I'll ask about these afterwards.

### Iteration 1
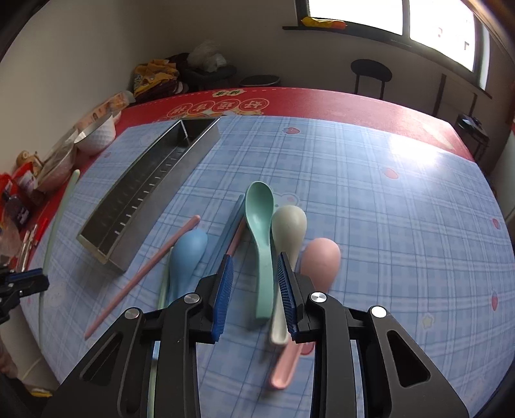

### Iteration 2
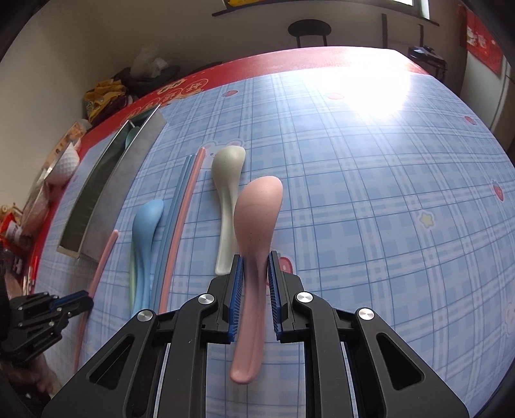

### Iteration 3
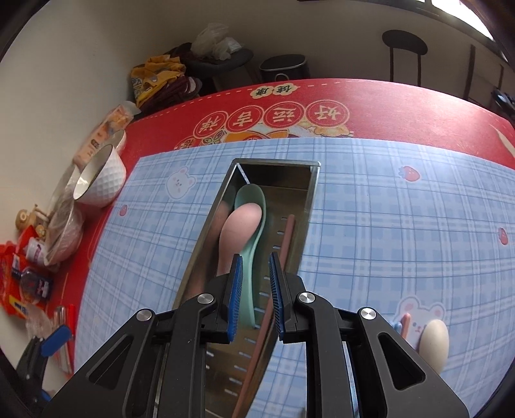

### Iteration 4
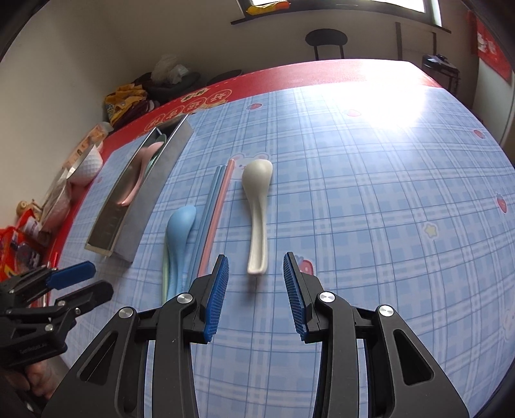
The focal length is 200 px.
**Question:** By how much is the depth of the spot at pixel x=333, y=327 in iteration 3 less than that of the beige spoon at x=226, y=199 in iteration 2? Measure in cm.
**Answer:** 11.3 centimetres


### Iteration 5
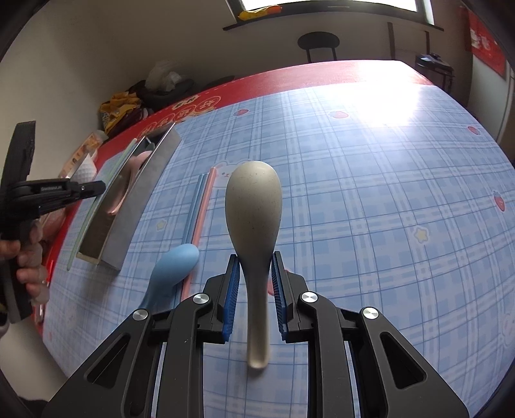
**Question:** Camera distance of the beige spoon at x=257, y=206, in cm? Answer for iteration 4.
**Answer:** Roughly 19.8 centimetres

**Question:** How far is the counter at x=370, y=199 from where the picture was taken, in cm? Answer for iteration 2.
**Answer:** Roughly 14.5 centimetres

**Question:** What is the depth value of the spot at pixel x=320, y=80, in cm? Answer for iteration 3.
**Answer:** Roughly 33.1 centimetres

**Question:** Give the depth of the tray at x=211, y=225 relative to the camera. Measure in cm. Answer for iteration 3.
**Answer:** Roughly 18.7 centimetres

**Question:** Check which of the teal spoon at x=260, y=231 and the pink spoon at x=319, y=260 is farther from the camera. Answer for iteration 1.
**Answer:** The teal spoon

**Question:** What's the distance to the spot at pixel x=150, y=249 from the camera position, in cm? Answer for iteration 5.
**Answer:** Roughly 22.0 centimetres

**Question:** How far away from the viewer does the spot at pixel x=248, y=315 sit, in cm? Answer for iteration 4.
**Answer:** Roughly 15.0 centimetres

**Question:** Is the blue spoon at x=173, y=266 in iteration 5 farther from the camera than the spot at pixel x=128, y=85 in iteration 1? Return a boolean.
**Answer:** False

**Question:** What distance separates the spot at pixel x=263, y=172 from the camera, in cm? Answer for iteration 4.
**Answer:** Roughly 20.8 centimetres

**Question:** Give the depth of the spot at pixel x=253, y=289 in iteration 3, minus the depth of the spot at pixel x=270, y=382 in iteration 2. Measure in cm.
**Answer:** 8.5 centimetres

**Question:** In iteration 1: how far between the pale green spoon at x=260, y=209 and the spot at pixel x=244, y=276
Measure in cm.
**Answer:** Roughly 7.3 centimetres

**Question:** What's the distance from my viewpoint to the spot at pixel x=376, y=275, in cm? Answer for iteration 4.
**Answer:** Roughly 13.4 centimetres

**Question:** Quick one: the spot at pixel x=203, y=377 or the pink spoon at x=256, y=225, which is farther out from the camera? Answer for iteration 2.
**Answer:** The pink spoon at x=256, y=225

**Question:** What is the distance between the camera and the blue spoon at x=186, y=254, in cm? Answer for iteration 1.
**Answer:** Roughly 18.6 centimetres

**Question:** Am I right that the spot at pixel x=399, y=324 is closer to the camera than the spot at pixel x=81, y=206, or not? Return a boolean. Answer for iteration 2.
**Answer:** True

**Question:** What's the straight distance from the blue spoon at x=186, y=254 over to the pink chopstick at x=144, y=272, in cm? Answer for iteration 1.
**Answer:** Roughly 6.5 centimetres

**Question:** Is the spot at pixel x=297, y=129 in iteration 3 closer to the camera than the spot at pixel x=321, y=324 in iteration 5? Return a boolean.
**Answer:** False

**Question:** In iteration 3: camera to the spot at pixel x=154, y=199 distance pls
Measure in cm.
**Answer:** Roughly 29.7 centimetres

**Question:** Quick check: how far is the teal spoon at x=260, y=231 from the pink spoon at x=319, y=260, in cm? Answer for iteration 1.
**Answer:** Roughly 6.3 centimetres

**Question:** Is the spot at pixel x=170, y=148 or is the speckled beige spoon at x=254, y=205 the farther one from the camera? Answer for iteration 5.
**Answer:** The spot at pixel x=170, y=148

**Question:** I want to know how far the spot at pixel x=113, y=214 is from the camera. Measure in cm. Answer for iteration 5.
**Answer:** Roughly 27.8 centimetres

